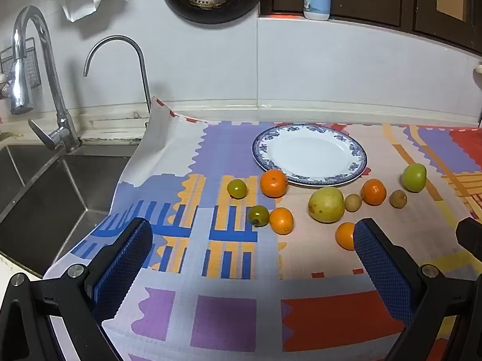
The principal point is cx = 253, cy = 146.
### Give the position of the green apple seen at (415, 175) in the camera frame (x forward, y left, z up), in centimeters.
[34.1, -27.1, -4.2]

